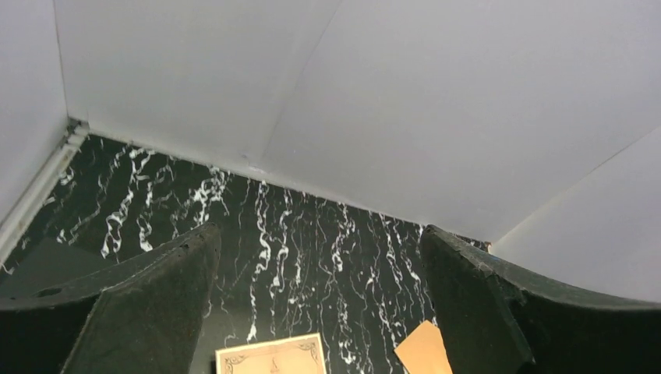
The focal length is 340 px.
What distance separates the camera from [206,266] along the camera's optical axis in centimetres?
13.3

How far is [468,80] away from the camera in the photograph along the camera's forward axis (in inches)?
26.37

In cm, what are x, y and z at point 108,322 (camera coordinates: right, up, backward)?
(-4.8, -2.9, -7.4)

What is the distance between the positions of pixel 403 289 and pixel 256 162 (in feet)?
1.520

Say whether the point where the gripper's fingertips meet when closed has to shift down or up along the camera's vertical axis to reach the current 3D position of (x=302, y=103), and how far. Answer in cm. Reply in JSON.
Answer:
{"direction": "up", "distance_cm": 19.8}

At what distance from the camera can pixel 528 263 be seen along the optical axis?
3.162 feet

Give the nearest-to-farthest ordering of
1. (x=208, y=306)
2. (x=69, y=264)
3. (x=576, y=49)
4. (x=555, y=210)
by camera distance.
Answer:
(x=69, y=264) → (x=208, y=306) → (x=576, y=49) → (x=555, y=210)

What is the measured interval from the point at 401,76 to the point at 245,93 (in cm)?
31.3

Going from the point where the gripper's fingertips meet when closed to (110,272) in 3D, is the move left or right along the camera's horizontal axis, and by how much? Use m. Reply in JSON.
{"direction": "left", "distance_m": 0.057}

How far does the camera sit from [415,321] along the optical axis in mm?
755

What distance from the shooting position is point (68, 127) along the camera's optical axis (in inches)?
27.11

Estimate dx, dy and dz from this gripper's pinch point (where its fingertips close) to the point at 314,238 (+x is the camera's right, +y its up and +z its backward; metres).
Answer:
(-0.020, -0.094, -0.627)

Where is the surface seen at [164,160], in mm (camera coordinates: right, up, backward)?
(-347, 63, -726)

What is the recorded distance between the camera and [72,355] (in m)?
0.064

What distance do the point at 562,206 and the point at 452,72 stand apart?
0.556 meters

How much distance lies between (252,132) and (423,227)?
0.561 meters

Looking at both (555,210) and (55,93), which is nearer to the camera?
(55,93)

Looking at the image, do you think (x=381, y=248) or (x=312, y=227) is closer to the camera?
(x=312, y=227)

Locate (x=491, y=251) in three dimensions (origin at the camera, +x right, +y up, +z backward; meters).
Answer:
(0.535, -0.195, -1.072)

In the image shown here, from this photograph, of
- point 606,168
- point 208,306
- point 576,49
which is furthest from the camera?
point 606,168

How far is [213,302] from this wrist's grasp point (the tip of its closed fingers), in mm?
512

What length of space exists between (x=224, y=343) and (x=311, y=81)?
0.500 meters

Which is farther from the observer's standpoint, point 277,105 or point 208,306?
point 277,105

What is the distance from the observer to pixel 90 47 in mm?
588

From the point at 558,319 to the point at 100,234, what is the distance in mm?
669

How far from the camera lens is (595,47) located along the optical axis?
62.8 centimetres

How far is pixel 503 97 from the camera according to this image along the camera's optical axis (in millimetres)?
701
